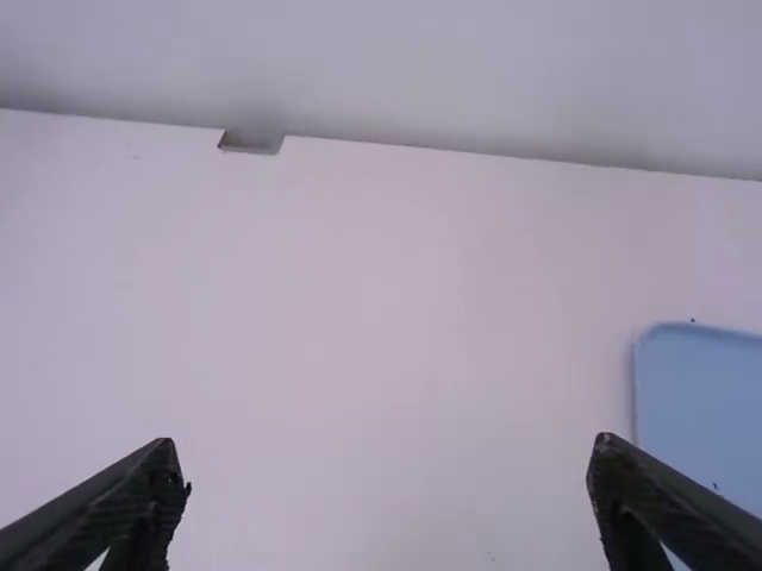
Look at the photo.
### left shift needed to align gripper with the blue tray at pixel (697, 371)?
no

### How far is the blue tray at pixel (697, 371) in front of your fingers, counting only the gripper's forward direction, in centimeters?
about 20.9 centimeters

